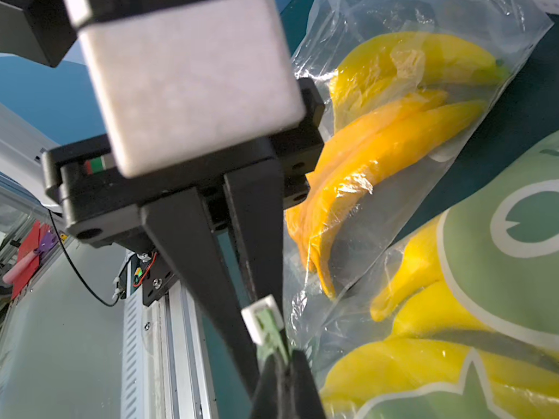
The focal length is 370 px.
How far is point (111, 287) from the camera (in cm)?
59.9
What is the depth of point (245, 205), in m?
0.117
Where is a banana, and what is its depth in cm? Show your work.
Position in the image: (396, 62)
Edges: (329, 90), (480, 47)
Size in pixels = √((480 − 329)² + (90 − 47)²) = 157 px
Real size ≈ 13.4 cm
Depth = focal length × real size / size in pixels = 370 × 13.4 / 157 = 31.6 cm
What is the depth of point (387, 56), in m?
0.321
